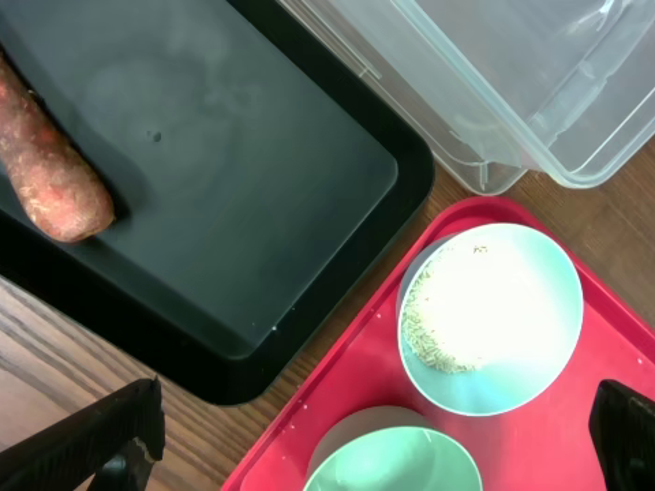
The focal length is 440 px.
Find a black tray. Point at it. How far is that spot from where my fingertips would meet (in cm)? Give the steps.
Where the fingertips would meet: at (376, 403), depth ≈ 9.5 cm
Black tray: at (265, 169), depth ≈ 26.1 cm
Ahead = object depth - fingertip depth = 26.1 - 9.5 = 16.6 cm
Right of the fingertips ≈ -6.7 cm
Down from the fingertips ≈ -7.9 cm
Total distance = √(ahead² + right² + down²) = √(16.6² + (-6.7)² + (-7.9)²) = 19.6 cm
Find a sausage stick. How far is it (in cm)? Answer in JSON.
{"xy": [62, 192], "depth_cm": 21.1}
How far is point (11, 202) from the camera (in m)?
0.23
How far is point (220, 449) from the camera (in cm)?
28.8
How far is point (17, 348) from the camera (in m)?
0.25
